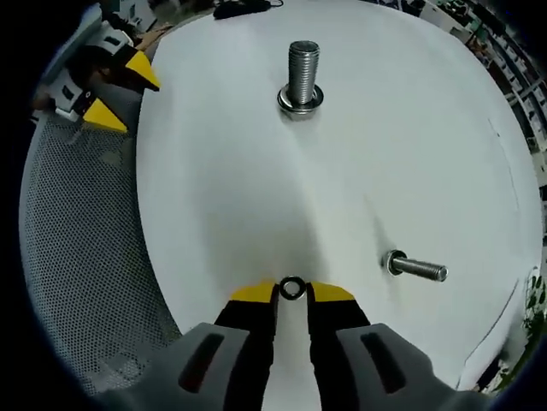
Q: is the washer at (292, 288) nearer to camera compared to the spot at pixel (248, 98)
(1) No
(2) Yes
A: 2
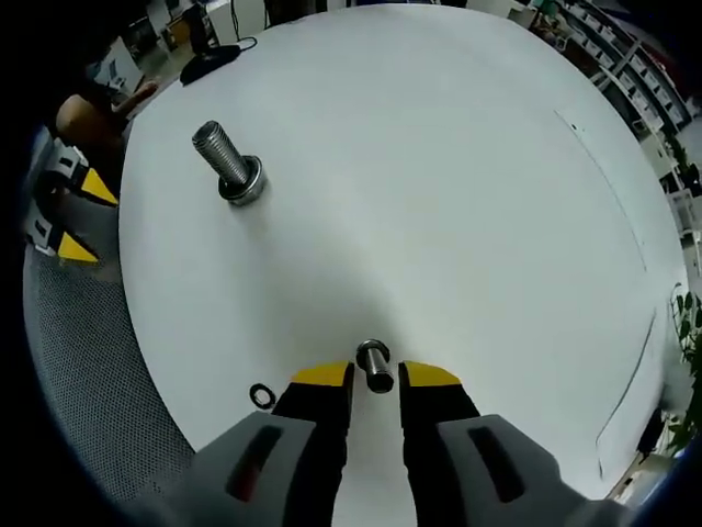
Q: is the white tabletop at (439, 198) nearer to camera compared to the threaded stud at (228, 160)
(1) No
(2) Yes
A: 1
